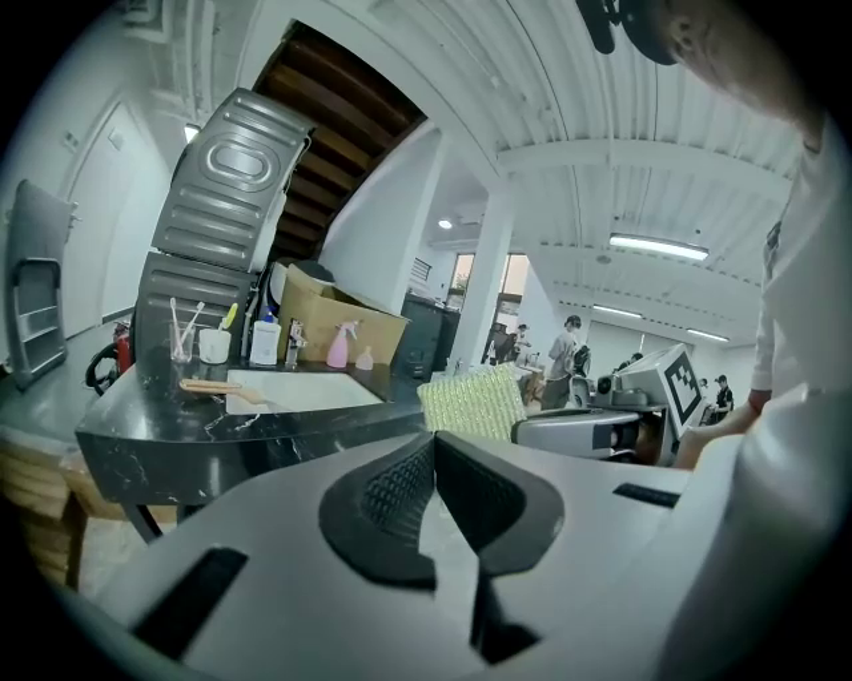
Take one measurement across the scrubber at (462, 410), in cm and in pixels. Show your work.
Physical size: about 8.5 cm
Edges: (424, 418), (521, 400)
Size in the image = sqrt((521 - 424)^2 + (418 - 400)^2) = 99 px
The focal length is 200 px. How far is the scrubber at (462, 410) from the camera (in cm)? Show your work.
Depth = focal length * physical size / size in the image = 200 * 8.5 / 99 = 17.2 cm
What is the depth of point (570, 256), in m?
2.875
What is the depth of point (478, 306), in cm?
186.2
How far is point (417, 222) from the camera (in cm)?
130.3
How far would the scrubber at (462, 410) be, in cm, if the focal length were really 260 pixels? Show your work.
Depth = focal length * physical size / size in the image = 260 * 8.5 / 99 = 22.3 cm
